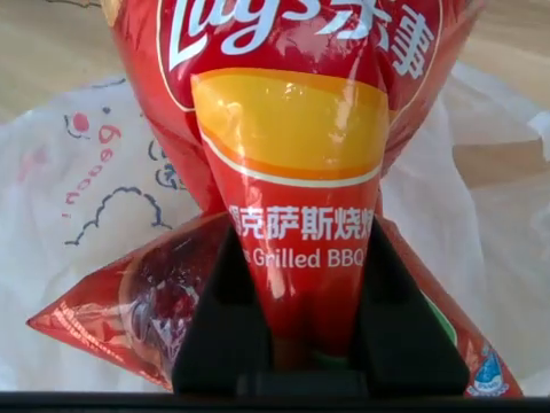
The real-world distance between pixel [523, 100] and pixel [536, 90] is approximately 1.3 centimetres.
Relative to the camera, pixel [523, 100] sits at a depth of 33.4 centimetres.
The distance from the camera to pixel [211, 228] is 10.3 centimetres.
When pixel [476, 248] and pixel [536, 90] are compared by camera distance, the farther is pixel [536, 90].
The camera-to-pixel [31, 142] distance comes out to 17.0 centimetres.
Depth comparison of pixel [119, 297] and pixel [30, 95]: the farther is pixel [30, 95].
